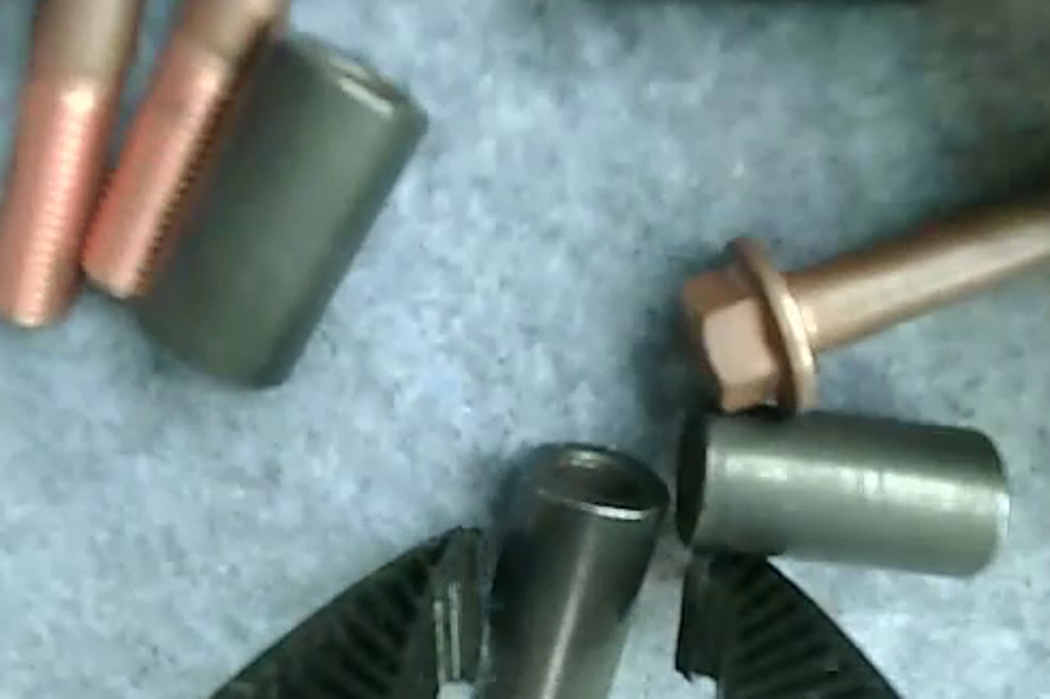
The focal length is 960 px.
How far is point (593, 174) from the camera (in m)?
0.109
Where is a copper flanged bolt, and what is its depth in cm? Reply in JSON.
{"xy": [914, 278], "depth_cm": 10.3}
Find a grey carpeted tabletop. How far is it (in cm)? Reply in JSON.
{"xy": [488, 353], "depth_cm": 11.6}
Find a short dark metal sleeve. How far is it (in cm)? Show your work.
Pixel: (572, 599)
Edges: (494, 575), (630, 620)
Span in the image = sqrt((630 - 494)^2 + (620 - 575)^2) = 143 px
Real span: about 1.7 cm
Distance = focal length * real span / span in the image = 960 * 1.7 / 143 = 11.4 cm
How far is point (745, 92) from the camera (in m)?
0.106
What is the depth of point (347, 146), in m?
0.094
